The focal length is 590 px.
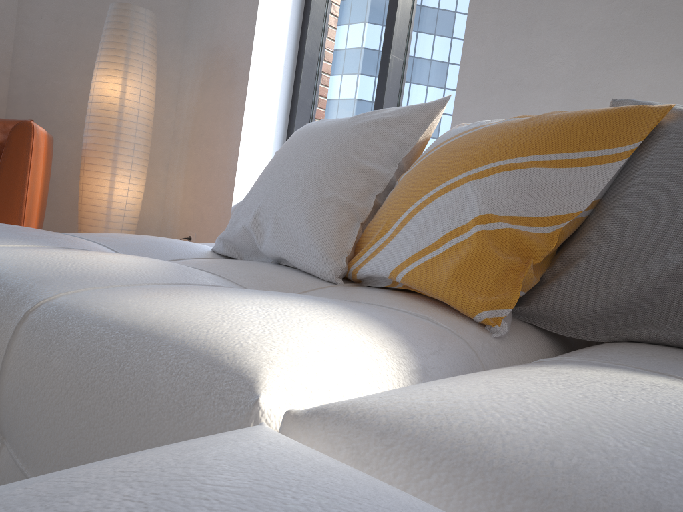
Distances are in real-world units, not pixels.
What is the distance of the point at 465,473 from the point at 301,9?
3496 mm

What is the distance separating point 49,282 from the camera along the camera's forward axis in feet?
2.54

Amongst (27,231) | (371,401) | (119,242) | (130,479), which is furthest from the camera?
(119,242)

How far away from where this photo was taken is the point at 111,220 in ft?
10.4

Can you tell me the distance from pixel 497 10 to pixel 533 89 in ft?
1.22

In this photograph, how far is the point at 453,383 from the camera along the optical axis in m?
0.47

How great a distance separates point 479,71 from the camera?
7.72ft

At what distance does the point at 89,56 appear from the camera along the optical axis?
3.59 m

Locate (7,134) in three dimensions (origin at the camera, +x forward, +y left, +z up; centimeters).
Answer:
(287, 163, 59)

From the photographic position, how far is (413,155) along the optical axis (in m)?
1.31

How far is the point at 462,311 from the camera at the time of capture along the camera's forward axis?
874mm

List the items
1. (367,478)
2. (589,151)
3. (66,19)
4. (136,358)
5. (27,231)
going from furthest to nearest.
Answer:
(66,19)
(27,231)
(589,151)
(136,358)
(367,478)

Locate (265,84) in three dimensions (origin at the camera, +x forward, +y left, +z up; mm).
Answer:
(3326, 429, 966)

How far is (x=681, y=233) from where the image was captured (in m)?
0.83

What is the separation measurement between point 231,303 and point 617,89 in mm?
1831

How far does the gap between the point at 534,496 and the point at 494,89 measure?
219cm

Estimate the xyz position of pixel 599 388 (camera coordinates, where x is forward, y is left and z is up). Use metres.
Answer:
(0.48, -0.21, -0.11)

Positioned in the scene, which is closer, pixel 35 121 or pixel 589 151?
pixel 589 151

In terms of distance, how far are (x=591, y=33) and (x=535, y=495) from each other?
2.13m

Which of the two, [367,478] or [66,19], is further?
[66,19]

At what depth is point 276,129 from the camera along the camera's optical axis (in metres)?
3.44

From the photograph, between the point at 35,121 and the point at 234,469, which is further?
the point at 35,121

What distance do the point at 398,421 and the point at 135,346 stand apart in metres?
0.29
